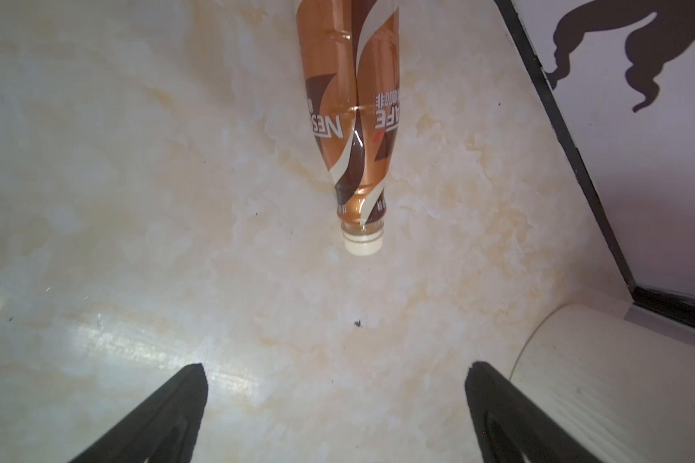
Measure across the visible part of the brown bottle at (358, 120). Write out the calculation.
Real span: about 5.4 cm
Opposite edges: (310, 121), (398, 120)
Apparent span = sqrt((398 - 310)^2 + (121 - 120)^2) = 88 px
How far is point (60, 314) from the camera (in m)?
0.170
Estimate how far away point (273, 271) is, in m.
0.220
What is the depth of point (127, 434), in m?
0.063
